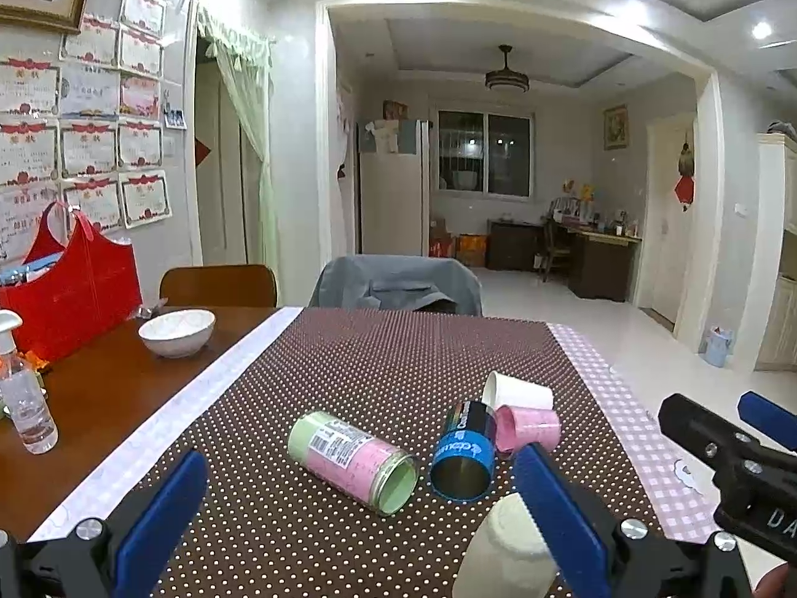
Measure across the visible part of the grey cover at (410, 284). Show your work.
Real size ≈ 49.8 cm
Edges: (317, 279), (480, 288)
Size in pixels = √((480 - 317)² + (288 - 279)²) = 163 px
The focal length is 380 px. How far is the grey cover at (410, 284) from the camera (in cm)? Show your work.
Depth = focal length · real size / size in pixels = 380 · 49.8 / 163 = 116.1 cm
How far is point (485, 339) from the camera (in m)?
0.75
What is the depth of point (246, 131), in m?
1.89
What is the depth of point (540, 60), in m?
2.88
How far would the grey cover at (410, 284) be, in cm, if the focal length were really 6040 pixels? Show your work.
Depth = focal length · real size / size in pixels = 6040 · 49.8 / 163 = 1845.3 cm
